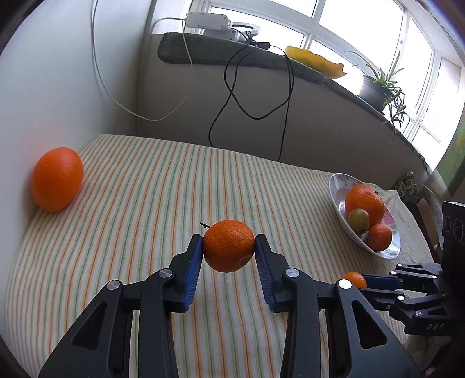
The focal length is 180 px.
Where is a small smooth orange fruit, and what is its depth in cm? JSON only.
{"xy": [228, 242], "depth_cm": 10.6}
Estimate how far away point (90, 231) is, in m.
0.133
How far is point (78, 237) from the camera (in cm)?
12.3
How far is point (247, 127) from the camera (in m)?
0.459
